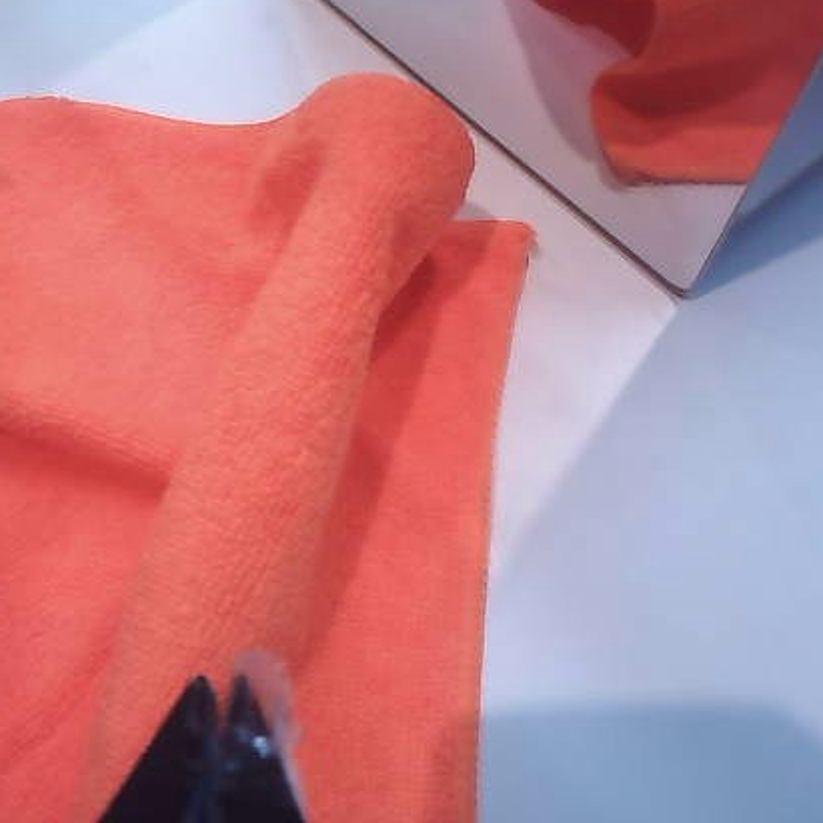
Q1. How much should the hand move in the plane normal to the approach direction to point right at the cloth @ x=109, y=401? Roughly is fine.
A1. Left 46mm and down 56mm.

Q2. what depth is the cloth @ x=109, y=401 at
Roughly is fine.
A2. About 238mm.

